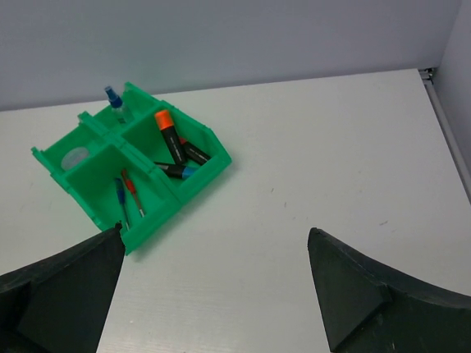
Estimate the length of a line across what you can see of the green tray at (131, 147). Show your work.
True size ~ 23.5 cm
Opposite edges: (79, 203), (180, 112)
Apparent size = sqrt((180 - 79)**2 + (203 - 112)**2) = 136 px
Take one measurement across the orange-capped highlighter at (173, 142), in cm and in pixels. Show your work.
True size ~ 10.8 cm
Opposite edges: (160, 111), (182, 164)
Apparent size = sqrt((182 - 160)**2 + (164 - 111)**2) = 57 px
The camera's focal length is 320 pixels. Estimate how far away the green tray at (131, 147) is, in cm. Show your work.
Distance = focal length * true size / apparent size = 320 * 23.5 / 136 = 55.3 cm
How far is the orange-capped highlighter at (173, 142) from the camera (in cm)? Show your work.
Distance = focal length * true size / apparent size = 320 * 10.8 / 57 = 60.6 cm
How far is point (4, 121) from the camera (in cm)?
83.9
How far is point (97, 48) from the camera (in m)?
0.70
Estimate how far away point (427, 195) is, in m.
0.49
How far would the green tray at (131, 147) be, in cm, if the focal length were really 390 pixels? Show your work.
Distance = focal length * true size / apparent size = 390 * 23.5 / 136 = 67.4 cm
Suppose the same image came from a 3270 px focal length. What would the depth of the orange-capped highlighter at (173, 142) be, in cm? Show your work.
Distance = focal length * true size / apparent size = 3270 * 10.8 / 57 = 619.6 cm
